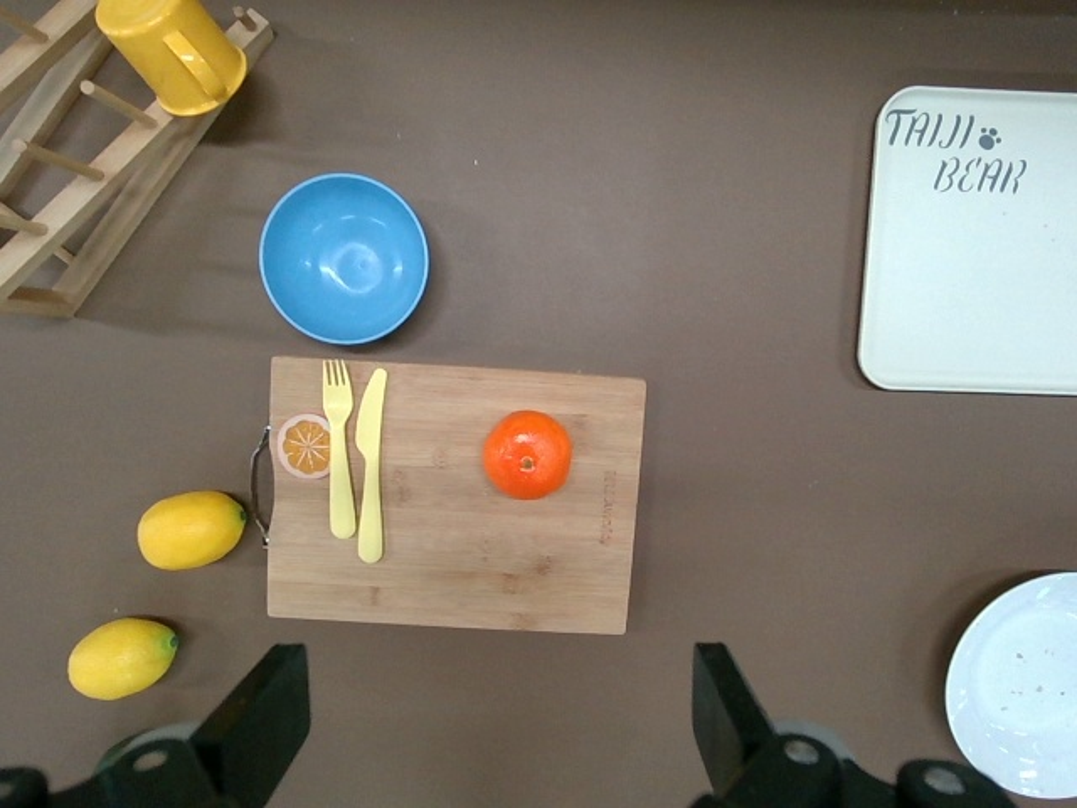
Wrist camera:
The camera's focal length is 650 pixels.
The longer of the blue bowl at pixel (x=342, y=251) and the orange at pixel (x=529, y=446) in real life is the blue bowl.
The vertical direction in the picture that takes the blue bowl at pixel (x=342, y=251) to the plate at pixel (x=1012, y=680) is down.
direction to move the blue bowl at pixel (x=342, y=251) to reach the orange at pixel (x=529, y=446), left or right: right
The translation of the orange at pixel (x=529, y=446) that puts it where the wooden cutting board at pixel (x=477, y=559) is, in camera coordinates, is 4.9 cm left, 10.6 cm down and 6.6 cm forward.
